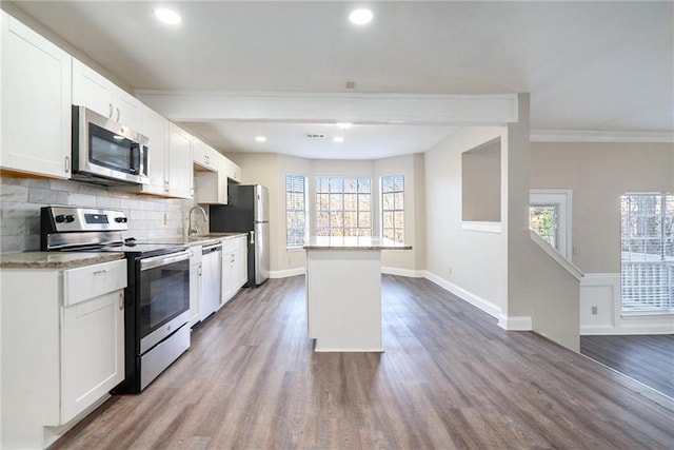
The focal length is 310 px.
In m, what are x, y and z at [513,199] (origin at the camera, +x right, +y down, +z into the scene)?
(1.92, -0.28, 3.43)

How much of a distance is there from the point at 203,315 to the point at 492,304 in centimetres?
344

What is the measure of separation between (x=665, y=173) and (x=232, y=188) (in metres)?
7.05

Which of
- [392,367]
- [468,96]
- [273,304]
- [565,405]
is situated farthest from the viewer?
[273,304]

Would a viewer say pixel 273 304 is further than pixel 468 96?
Yes

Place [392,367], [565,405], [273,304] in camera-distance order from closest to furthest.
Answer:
[565,405]
[392,367]
[273,304]

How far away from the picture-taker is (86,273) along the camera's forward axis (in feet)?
5.67

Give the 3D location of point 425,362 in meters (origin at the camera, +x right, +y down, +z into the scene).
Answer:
(0.74, 1.14, 2.61)

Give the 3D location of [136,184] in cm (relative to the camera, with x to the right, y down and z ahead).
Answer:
(-171, -34, 268)

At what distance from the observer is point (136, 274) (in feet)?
6.80

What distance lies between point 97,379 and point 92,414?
0.85ft

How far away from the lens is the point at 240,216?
5.29 meters

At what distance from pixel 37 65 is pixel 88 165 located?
0.58 m

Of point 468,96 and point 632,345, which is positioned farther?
point 632,345

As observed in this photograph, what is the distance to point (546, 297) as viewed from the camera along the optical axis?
3498mm

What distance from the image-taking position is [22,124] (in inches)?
64.7

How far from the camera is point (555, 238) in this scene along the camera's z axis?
505cm

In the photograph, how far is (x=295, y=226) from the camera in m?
6.82

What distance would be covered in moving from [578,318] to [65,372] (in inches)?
181

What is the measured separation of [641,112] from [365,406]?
5.04m

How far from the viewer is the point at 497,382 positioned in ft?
7.50

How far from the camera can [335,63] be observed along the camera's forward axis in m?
2.71

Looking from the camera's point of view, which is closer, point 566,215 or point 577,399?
point 577,399
